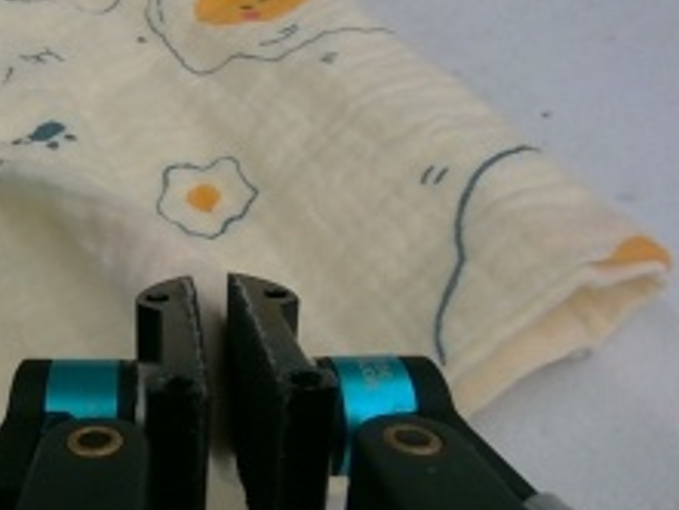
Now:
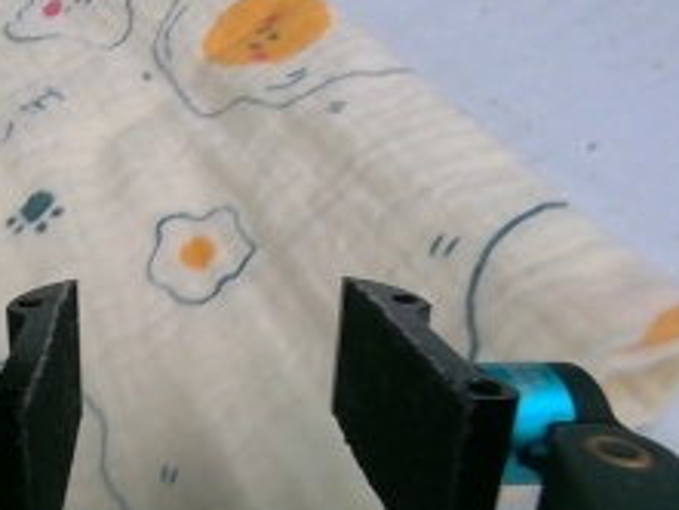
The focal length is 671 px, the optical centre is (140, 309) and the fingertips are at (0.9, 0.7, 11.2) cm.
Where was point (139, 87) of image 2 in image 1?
[134, 50]
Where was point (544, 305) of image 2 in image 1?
[526, 224]
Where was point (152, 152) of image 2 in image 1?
[151, 110]
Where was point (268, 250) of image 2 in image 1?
[269, 192]
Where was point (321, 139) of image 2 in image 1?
[314, 88]
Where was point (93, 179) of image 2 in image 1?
[94, 135]
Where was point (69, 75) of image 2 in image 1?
[63, 38]
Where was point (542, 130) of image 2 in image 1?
[505, 97]
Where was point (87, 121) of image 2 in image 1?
[85, 82]
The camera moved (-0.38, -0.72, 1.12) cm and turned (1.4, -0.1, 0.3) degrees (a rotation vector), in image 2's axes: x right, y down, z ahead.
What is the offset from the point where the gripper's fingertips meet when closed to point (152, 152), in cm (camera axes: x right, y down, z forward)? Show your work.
In image 1: (151, 110)
Lens distortion: too large to triangulate
Depth by eye ≈ 19.8 cm
Right of the camera = (x − centre x) × depth ÷ focal length = (152 − 140) × 19.8 ÷ 671 = 0.4 cm
Down from the camera = (y − centre y) × depth ÷ focal length = (152 − 309) × 19.8 ÷ 671 = -4.6 cm
Offset = (right, down, depth) − fingertips = (0.4, -4.6, 19.8) − (0.9, 0.7, 11.2) = (-0.5, -5.3, 8.6) cm
Would closing now pinch that exact spot? no
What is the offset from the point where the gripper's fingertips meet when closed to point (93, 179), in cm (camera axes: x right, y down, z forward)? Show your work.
In image 1: (94, 135)
Lens distortion: too large to triangulate
Depth by eye ≈ 19.7 cm
Right of the camera = (x − centre x) × depth ÷ focal length = (93 − 140) × 19.7 ÷ 671 = -1.4 cm
Down from the camera = (y − centre y) × depth ÷ focal length = (179 − 309) × 19.7 ÷ 671 = -3.8 cm
Offset = (right, down, depth) − fingertips = (-1.4, -3.8, 19.7) − (0.9, 0.7, 11.2) = (-2.3, -4.5, 8.5) cm
Would closing now pinch that exact spot? no
